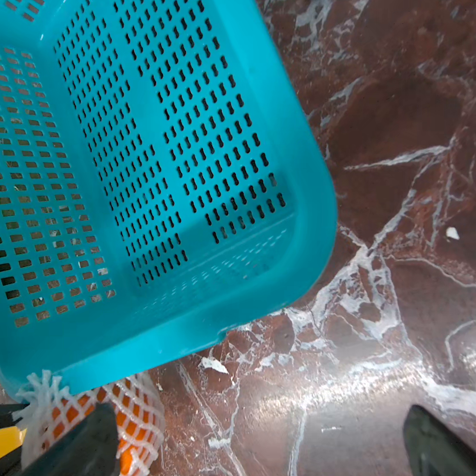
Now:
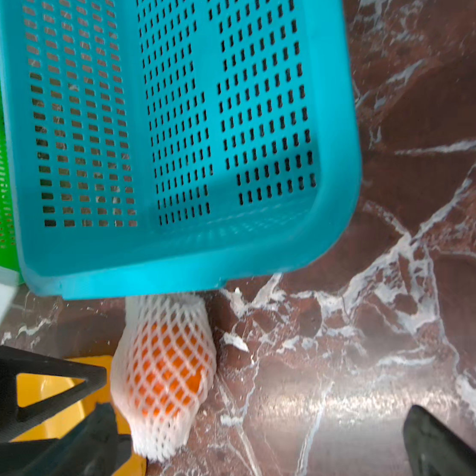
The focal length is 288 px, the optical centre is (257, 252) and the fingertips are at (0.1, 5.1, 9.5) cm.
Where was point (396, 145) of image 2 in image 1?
[345, 162]
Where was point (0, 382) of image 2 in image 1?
out of view
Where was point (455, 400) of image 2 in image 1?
[424, 397]
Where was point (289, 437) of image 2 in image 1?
[277, 451]
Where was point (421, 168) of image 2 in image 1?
[369, 182]
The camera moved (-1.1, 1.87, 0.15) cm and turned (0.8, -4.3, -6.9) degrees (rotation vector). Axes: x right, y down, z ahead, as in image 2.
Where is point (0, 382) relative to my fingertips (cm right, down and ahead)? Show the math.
Match in image 1: out of view, so can't triangulate
Depth by eye ~ 20.6 cm
Right of the camera ~ -18.4 cm
Down from the camera ~ 8.7 cm
From the fingertips = (right, down, depth) - fingertips = (-18.4, 8.7, 20.6) - (0.1, 5.1, 9.5) = (-18.5, 3.6, 11.1) cm
Is that point where the fingertips would close? no
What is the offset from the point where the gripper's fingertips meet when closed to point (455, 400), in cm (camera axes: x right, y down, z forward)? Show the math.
Match in image 1: (424, 397)
Lens distortion: small
Corrected for the turn = (424, 397) rotated by (-0.8, 4.3, 6.9) degrees = (435, 430)
Parallax in y = 430 - 400 = 30 px
Pixels from centre = 430 - 252 = 178 px
Depth = (focal length * move down - pixels from centre * move ahead) / parallax = (288 * 1.87 - 178 * 0.15) / 30 = (538.56 - 26.7) / 30 = 511.86 / 30 = 17.1 cm
Right of the camera ~ 11.8 cm
Down from the camera ~ 8.2 cm
From the fingertips = (right, down, depth) - fingertips = (11.8, 8.2, 17.1) - (0.1, 5.1, 9.5) = (11.7, 3.1, 7.6) cm
Is that point where the fingertips would close? no
